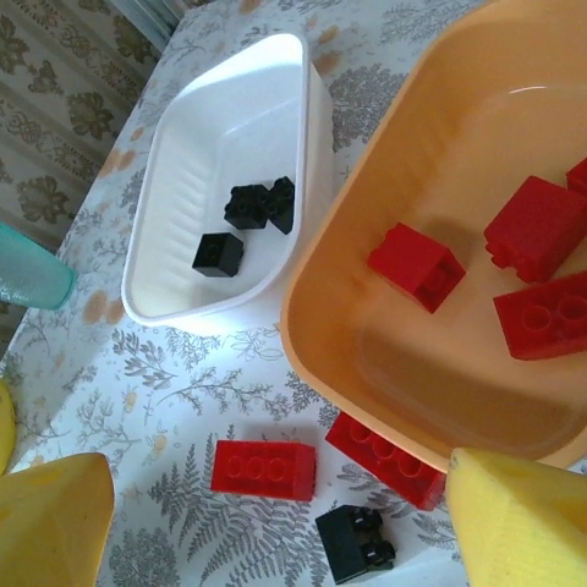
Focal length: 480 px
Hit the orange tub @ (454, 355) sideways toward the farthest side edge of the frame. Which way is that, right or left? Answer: Left.
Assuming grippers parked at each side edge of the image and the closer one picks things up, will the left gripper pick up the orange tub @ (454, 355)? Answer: No.
